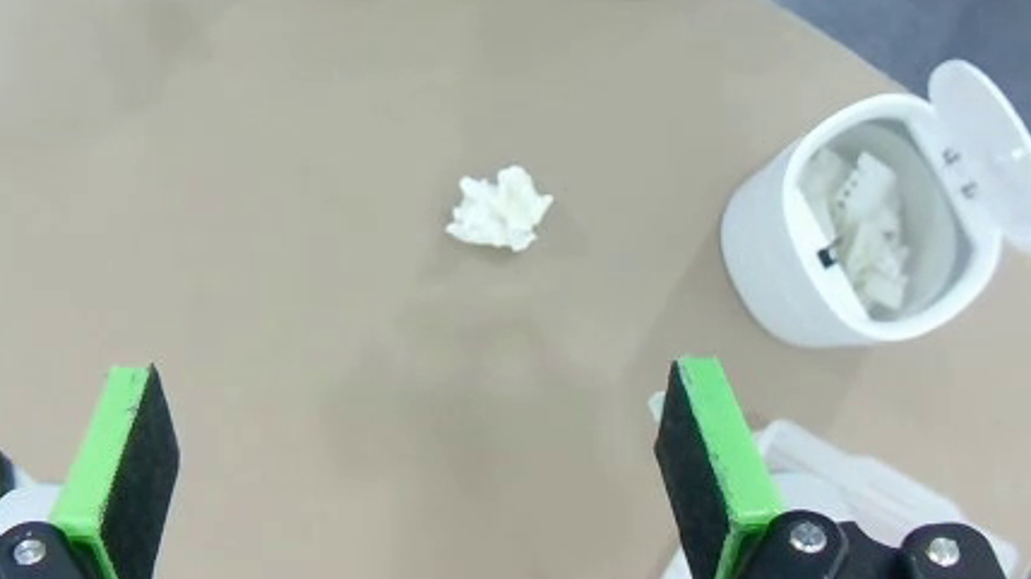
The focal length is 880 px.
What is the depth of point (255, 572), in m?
0.538
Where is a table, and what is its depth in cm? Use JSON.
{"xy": [87, 111], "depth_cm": 60.5}
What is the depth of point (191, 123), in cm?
60.4
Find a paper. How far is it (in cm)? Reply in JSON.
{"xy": [503, 210], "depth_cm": 58.8}
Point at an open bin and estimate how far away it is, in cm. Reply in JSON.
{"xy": [854, 215], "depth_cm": 53.0}
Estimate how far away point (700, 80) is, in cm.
61.5
